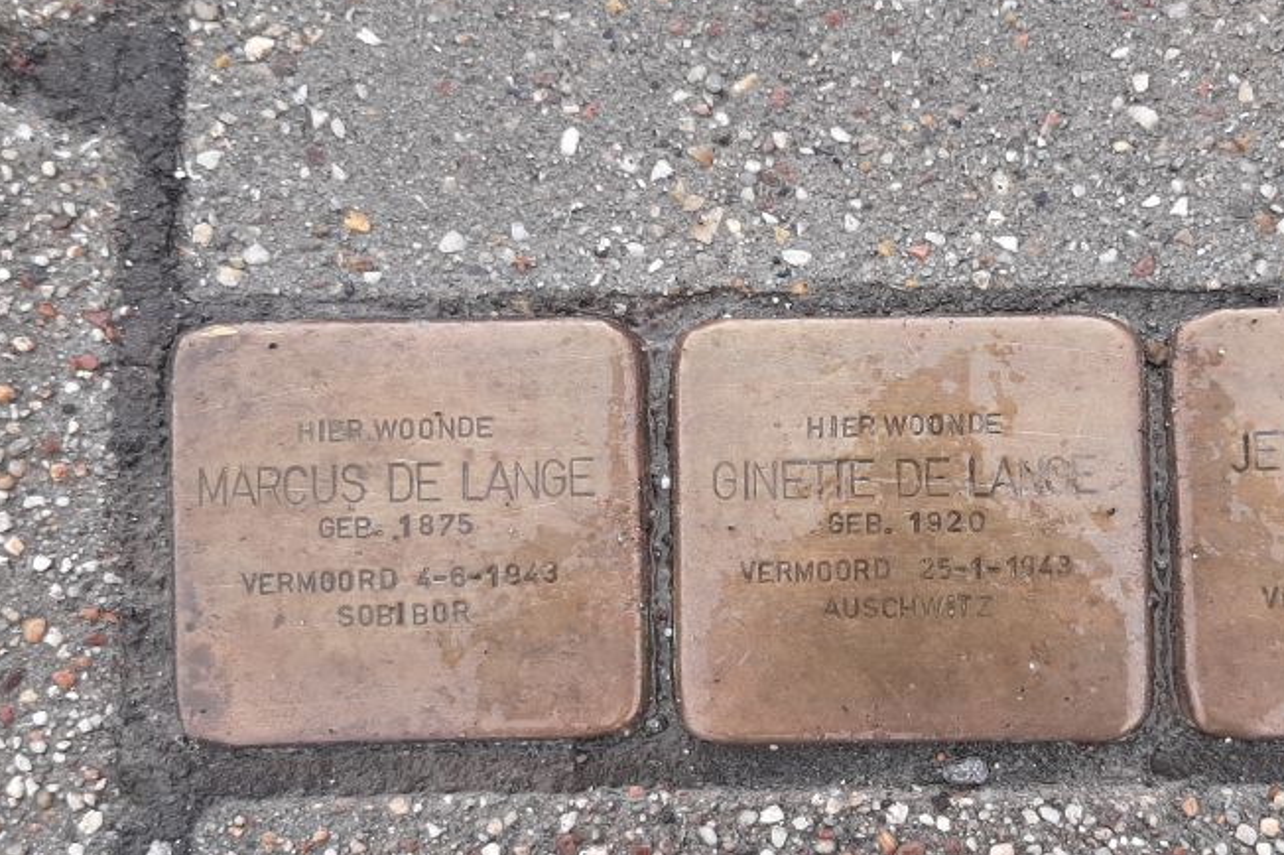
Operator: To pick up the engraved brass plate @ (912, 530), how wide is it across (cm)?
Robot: Approx. 9.6 centimeters.
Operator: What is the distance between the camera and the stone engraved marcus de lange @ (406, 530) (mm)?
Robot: Approx. 271 millimeters.
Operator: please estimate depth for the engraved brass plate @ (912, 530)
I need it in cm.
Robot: Approx. 26.9 centimeters.
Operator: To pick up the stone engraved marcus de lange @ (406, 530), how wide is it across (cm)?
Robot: Approx. 9.5 centimeters.
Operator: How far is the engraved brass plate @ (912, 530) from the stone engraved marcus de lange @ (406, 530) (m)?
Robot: Approx. 0.104 meters.
